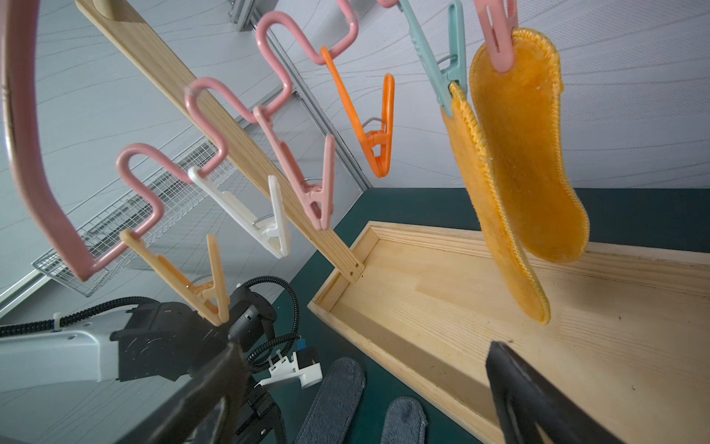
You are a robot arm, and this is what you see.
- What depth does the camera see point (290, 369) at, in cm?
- It's 33.0 cm away.
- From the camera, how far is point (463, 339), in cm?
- I'd say 35.6 cm.
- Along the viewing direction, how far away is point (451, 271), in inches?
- 17.7 in, roughly.
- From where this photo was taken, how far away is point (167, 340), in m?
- It's 0.280 m away.
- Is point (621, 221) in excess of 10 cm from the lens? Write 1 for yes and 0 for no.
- 1
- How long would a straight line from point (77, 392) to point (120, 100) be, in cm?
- Approximately 59.6 cm.
